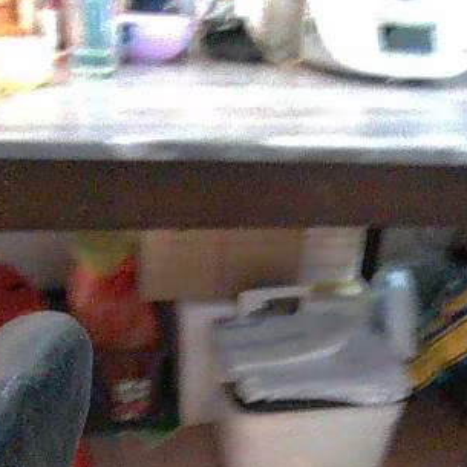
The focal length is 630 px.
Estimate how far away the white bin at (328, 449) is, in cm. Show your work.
Actual size ~ 29.0 cm
Edge pixels: (221, 445), (386, 452)
Size in the image = sqrt((386 - 221)**2 + (452 - 445)**2) = 165 px
Distance = focal length * actual size / size in the image = 630 * 29.0 / 165 = 110.7 cm
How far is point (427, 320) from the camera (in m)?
1.162
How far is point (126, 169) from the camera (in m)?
0.533
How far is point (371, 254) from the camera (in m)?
1.239
